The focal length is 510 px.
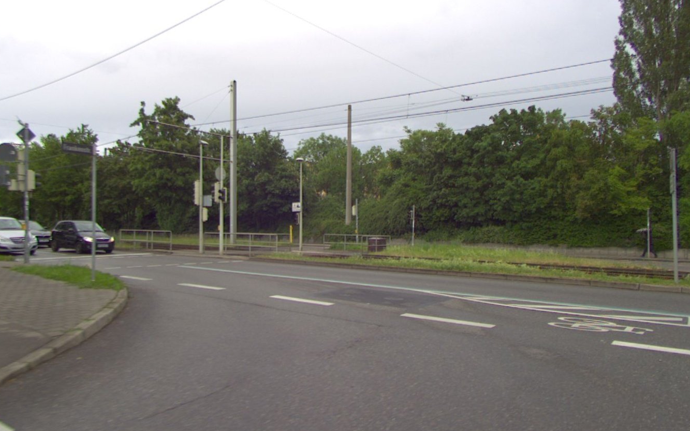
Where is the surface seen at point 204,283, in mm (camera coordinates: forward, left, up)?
(12041, 3373, -1568)

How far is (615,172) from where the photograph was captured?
33932 mm

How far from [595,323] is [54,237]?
937 inches

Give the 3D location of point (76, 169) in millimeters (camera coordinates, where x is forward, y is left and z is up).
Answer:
(51018, 27941, 4564)

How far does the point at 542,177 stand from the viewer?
37.2 meters

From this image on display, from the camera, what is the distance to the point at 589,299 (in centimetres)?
1066

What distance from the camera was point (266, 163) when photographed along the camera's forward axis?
52.5 meters

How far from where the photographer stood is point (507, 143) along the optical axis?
1539 inches

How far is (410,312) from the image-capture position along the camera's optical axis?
868cm

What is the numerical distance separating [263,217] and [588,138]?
29275mm

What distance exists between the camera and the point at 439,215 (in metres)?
42.5

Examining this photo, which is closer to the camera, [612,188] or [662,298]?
[662,298]

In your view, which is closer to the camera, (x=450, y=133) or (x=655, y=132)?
(x=655, y=132)

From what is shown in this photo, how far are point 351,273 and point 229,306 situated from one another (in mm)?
6481

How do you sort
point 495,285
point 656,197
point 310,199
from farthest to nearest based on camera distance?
point 310,199 > point 656,197 > point 495,285

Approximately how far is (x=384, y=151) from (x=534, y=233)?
2336cm

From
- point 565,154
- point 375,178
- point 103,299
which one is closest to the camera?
point 103,299

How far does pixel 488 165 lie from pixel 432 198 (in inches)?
192

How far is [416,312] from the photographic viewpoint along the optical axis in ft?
28.4

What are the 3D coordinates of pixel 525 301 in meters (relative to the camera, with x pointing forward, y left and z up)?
(10.16, -3.41, -1.59)

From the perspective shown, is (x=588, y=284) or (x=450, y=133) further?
(x=450, y=133)

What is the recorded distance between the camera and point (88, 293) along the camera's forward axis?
8.73 metres

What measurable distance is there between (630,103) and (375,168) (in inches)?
1011
